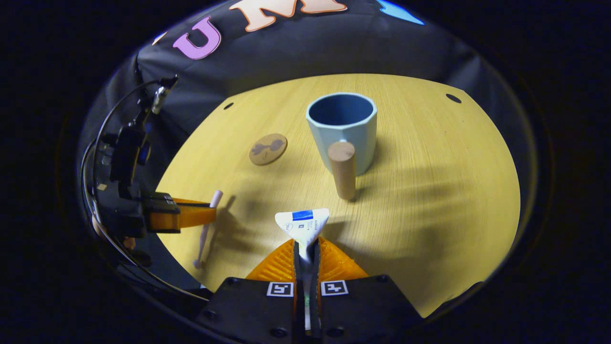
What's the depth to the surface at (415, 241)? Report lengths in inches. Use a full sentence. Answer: The range from the camera to the surface at (415, 241) is 5 inches.
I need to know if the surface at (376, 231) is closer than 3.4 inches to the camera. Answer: Nope.
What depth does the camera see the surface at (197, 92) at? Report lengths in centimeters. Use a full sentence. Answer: The z-distance from the camera to the surface at (197, 92) is 48 centimeters.
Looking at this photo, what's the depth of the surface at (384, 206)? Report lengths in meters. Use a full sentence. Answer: The range from the camera to the surface at (384, 206) is 0.17 meters.
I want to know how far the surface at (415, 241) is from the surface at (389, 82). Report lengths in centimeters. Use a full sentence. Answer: The 3D distance between the surface at (415, 241) and the surface at (389, 82) comes to 45 centimeters.
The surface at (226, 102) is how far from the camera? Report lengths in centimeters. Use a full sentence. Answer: In camera coordinates, the surface at (226, 102) has a depth of 60 centimeters.
